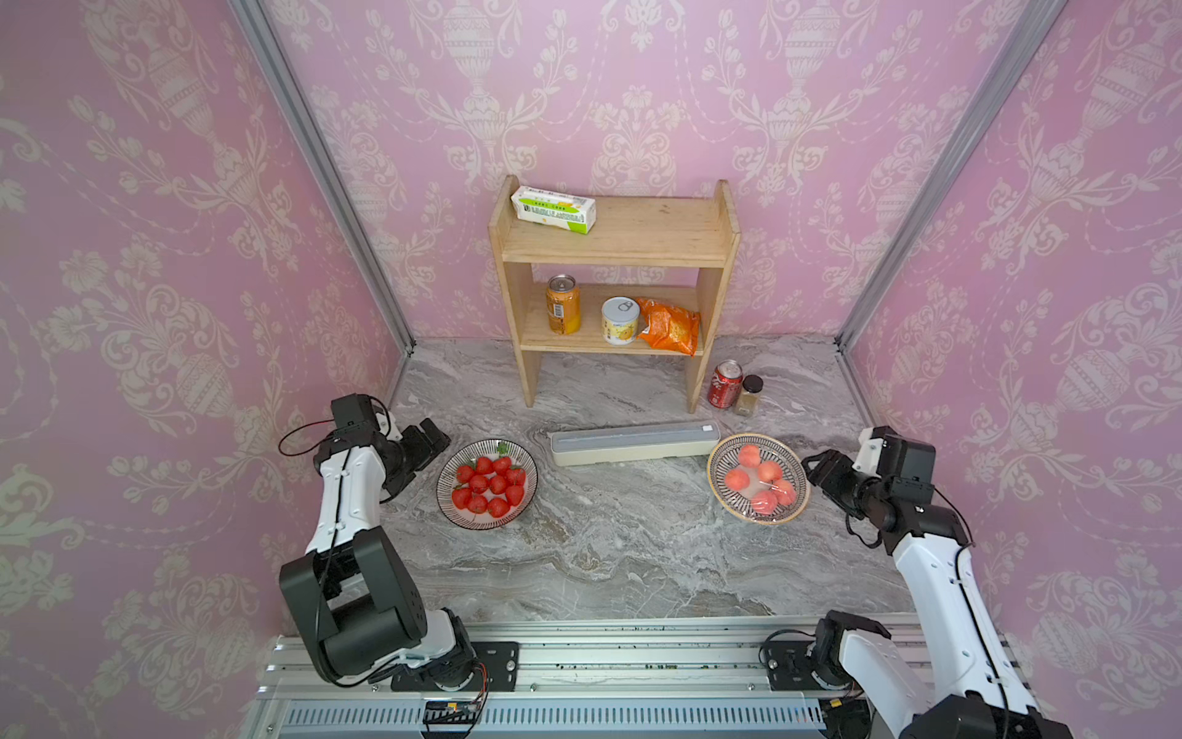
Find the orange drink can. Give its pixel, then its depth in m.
(562, 297), 0.862 m
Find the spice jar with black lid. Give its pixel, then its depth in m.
(747, 406), 1.044 m
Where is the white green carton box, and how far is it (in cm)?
(575, 213), 77.3 cm
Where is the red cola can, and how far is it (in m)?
(724, 387), 1.021 m
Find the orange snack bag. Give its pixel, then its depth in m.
(668, 327), 0.891 m
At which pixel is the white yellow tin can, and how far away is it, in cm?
(620, 315), 90.2 cm
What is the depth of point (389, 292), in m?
1.129
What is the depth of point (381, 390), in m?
1.155
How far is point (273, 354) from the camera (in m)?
0.775
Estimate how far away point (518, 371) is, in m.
0.990
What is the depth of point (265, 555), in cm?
76.3
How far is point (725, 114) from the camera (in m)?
0.827
